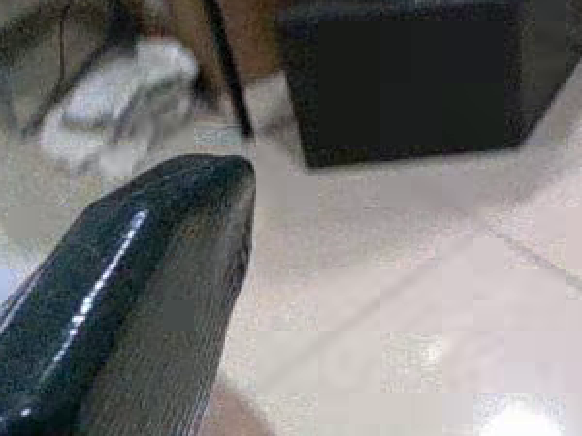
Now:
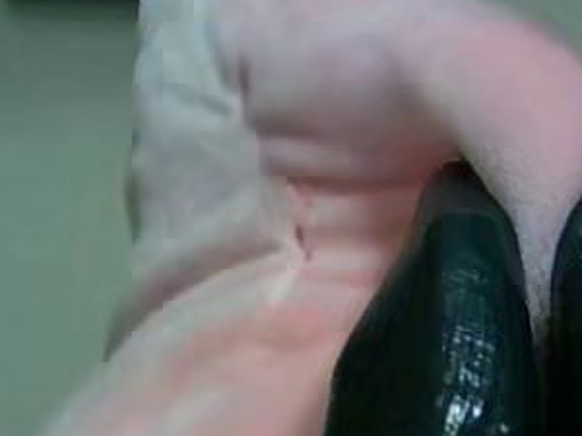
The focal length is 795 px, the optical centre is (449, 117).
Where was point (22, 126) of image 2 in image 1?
[336, 268]
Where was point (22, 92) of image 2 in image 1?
[331, 240]
